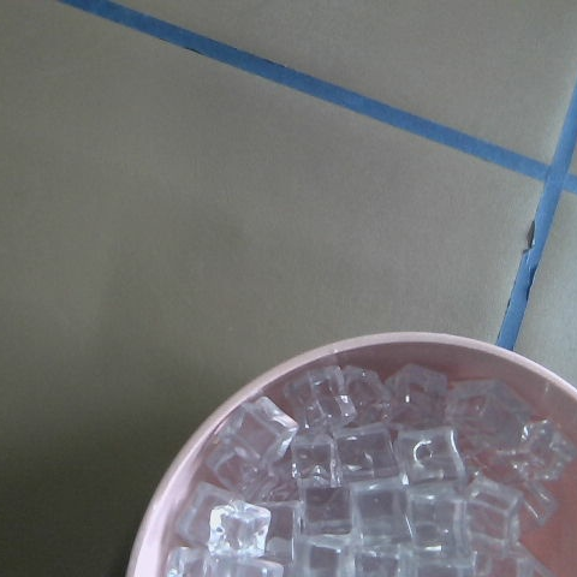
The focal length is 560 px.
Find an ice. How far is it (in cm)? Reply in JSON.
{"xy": [366, 453], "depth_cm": 23.7}
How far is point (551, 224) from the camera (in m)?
0.31
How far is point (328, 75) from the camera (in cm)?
30.8
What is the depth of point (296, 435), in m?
0.24
